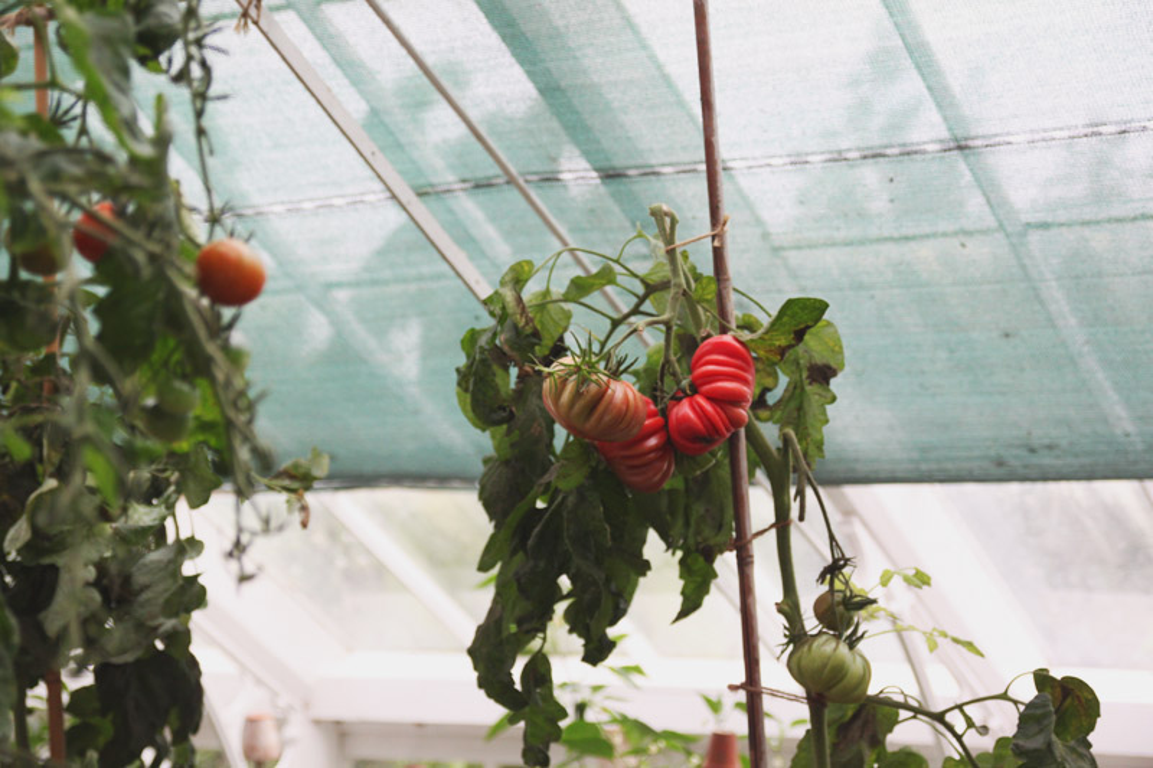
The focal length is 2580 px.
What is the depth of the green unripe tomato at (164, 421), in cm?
164.6
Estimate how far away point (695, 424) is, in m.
2.13
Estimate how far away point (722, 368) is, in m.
2.12
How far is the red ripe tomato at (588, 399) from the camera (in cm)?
211.0
